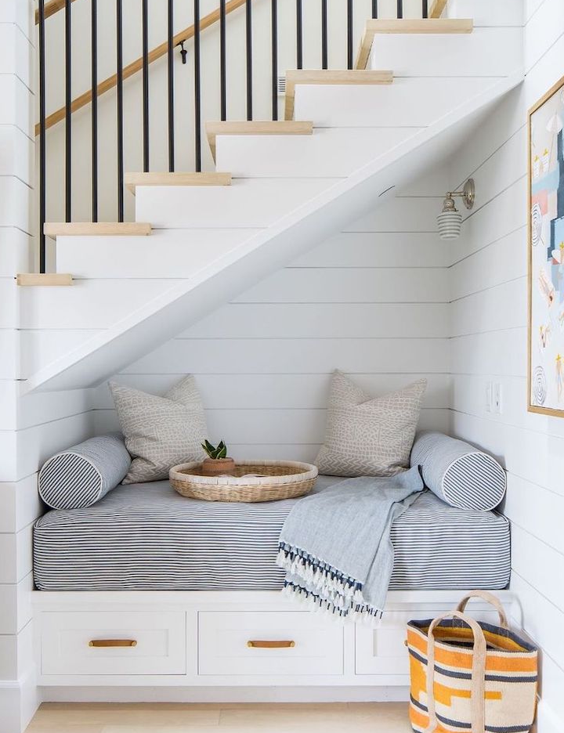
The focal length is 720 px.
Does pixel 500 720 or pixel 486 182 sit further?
pixel 486 182

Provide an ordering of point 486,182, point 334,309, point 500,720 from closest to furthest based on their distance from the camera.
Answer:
point 500,720 < point 486,182 < point 334,309

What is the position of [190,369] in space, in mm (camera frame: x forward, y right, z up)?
(3153, -400, -12)

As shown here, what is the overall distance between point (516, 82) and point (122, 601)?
2.00m

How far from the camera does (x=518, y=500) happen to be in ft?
7.22

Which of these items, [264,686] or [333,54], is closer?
[264,686]

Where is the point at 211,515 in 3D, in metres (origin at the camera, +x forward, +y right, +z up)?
(2.29, -0.22, -0.47)

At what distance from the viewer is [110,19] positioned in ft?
10.5

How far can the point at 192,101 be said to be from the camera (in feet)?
10.5

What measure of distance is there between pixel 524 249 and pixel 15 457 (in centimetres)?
163

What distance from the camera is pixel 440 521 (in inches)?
88.4

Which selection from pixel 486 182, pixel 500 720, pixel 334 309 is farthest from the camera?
pixel 334 309

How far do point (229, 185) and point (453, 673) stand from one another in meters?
1.53

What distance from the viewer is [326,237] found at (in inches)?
121

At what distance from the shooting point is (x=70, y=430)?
2725mm

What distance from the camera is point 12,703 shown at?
213 cm

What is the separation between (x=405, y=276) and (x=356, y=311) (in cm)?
27

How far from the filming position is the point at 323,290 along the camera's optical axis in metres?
3.15

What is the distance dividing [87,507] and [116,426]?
0.82 m

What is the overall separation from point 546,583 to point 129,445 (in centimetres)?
161

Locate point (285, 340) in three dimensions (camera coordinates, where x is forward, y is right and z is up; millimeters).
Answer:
(3155, 16, 115)

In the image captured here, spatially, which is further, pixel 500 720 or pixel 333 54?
pixel 333 54

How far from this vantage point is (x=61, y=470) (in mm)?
2324
